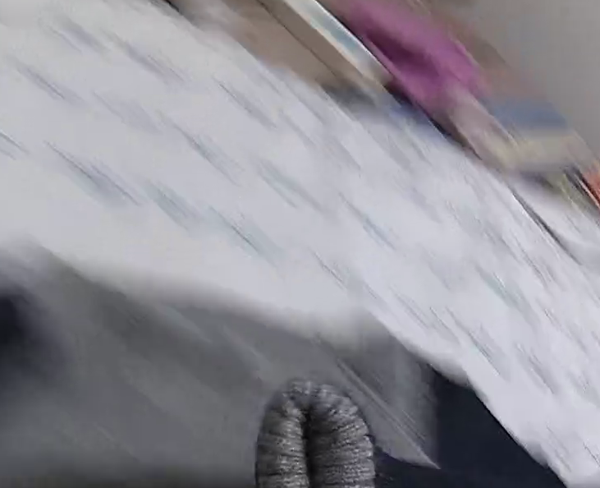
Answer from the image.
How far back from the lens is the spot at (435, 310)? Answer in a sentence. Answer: Relative to the camera, the spot at (435, 310) sits at a depth of 37.2 cm.
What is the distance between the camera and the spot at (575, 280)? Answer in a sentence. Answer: In camera coordinates, the spot at (575, 280) has a depth of 55.1 cm.
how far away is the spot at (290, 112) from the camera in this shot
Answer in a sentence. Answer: The distance between the lens and the spot at (290, 112) is 45.0 cm.
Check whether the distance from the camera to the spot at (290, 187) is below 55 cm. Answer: Yes.
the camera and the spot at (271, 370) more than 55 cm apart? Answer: No.
